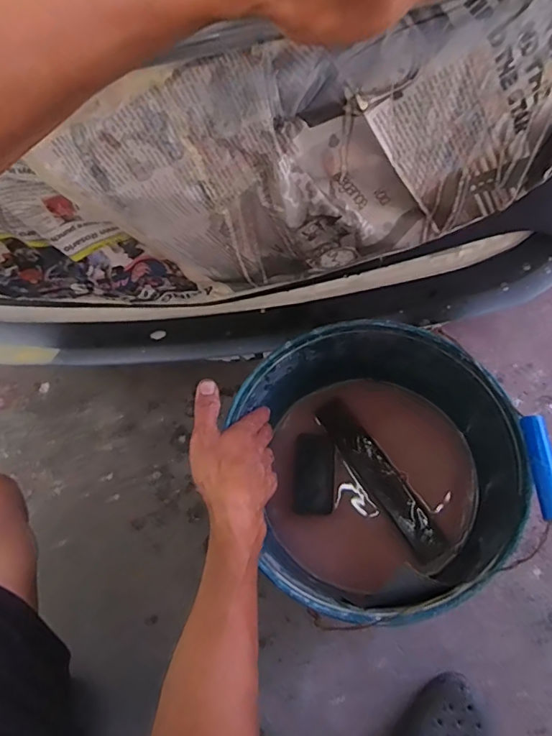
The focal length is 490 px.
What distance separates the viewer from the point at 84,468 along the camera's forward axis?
2.918 feet

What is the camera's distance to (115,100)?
0.308 meters

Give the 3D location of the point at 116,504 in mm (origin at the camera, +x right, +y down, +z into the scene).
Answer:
(-280, 241, 858)

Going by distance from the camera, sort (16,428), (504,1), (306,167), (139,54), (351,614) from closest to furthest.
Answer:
1. (139,54)
2. (504,1)
3. (306,167)
4. (351,614)
5. (16,428)

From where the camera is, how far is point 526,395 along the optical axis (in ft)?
2.658

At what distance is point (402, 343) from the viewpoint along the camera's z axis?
59.8 centimetres

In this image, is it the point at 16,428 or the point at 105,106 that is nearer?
the point at 105,106

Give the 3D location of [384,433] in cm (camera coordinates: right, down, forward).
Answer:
(14.2, 8.6, 63.9)

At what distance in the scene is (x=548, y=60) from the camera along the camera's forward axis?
335mm

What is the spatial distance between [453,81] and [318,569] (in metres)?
0.536

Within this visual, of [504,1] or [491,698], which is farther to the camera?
[491,698]

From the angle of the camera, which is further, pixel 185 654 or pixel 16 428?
pixel 16 428

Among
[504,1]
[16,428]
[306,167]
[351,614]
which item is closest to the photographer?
[504,1]

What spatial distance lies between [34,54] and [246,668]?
16.66 inches

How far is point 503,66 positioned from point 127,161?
0.872ft

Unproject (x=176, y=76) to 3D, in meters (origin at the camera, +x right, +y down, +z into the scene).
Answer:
(-0.065, -0.190, 0.318)

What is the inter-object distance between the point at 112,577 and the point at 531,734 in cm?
65.7

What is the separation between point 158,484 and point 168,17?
762 mm

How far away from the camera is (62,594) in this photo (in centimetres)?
81.9

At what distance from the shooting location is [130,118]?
317 mm

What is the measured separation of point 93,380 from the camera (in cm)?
94.8

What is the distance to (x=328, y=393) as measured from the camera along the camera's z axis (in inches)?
26.51

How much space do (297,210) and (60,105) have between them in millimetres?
214
